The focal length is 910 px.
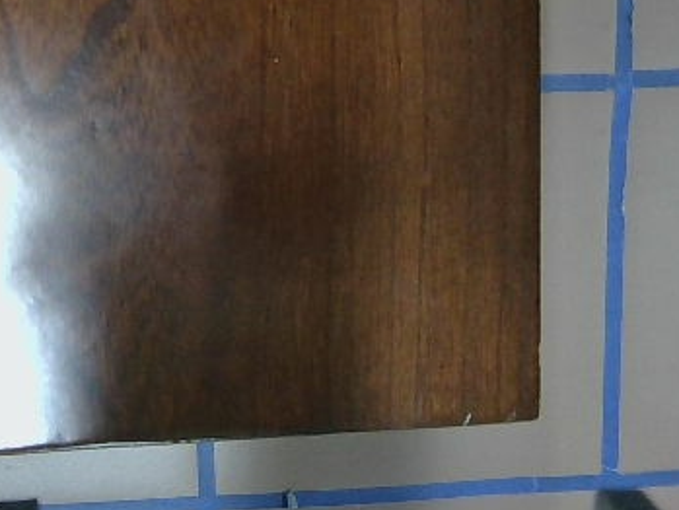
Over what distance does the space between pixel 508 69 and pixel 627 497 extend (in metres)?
0.177

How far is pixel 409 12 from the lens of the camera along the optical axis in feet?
0.937

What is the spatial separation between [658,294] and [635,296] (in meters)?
0.014

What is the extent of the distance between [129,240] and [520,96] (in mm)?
135

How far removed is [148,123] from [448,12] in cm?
10.1

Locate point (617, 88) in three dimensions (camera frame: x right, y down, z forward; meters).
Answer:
(0.155, -0.094, 0.522)

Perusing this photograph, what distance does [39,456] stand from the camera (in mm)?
537

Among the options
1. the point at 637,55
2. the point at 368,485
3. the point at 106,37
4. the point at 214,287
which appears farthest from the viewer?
the point at 368,485

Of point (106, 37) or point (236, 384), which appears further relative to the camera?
point (236, 384)

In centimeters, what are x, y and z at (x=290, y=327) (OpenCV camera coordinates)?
(-1.6, 2.4, 30.6)

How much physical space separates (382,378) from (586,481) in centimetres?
32.4

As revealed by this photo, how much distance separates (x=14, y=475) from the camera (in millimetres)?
539

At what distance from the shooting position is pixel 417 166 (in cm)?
29.8

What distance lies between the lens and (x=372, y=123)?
0.293m

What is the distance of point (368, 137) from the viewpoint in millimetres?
294

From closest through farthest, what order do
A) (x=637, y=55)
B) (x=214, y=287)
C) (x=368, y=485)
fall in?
(x=214, y=287)
(x=637, y=55)
(x=368, y=485)

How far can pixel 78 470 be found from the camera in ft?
1.780

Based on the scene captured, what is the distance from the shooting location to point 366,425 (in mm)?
318

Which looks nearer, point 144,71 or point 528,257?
point 144,71

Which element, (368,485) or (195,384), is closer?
(195,384)

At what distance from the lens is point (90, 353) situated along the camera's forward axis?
300 mm

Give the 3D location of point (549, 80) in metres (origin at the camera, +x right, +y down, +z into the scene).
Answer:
(0.117, -0.098, 0.516)

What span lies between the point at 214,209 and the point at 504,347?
0.356 ft
